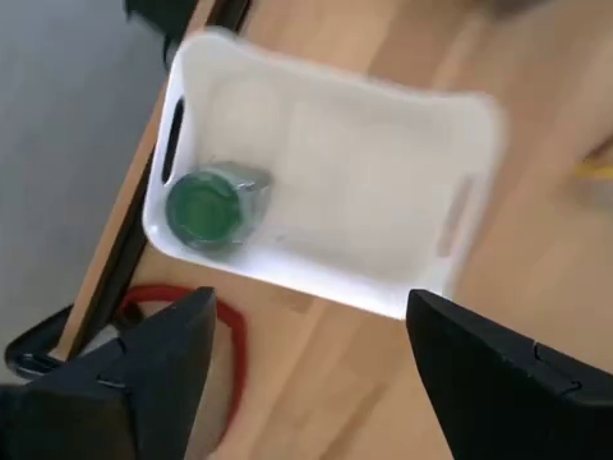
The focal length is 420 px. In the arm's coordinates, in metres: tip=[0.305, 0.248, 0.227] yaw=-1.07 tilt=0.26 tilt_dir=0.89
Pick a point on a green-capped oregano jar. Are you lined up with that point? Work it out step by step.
Green-capped oregano jar: pixel (219, 196)
Going straight down, the gripper lands at: (314, 227)
Offset right in the image ≈ -0.055 m
Offset up in the image ≈ 0.027 m
Image right, in the arm's axes = (cos(yaw), sin(yaw)) = (cos(-1.07), sin(-1.07)) = (0.480, -0.877)
Image up, in the arm's axes = (-sin(yaw), cos(yaw)) = (0.877, 0.480)
Move = offset right · image right + offset up · image up = -0.055 · (0.480, -0.877) + 0.027 · (0.877, 0.480) = (-0.003, 0.061) m
Goal = tip + move = (0.305, 0.248) + (-0.003, 0.061) = (0.302, 0.309) m
Distance to move = √((-0.003)² + 0.061²) = 0.061 m
Lined up (within 0.02 m)? 0.061 ≥ 0.02, so no
